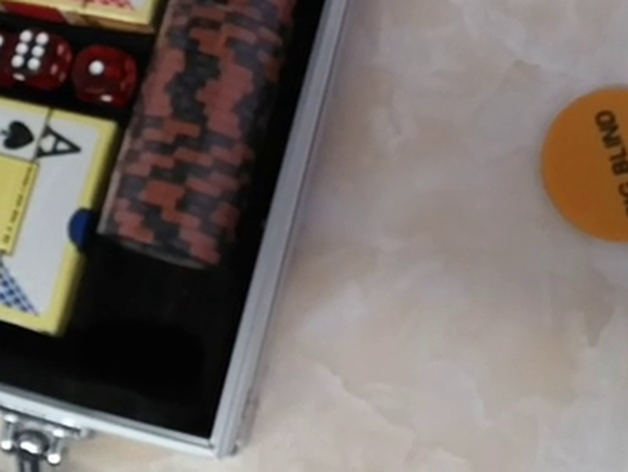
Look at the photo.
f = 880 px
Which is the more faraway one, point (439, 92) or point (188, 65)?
point (439, 92)

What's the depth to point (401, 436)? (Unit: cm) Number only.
26

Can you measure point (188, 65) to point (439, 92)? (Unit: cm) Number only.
8

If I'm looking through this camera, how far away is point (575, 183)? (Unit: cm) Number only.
27

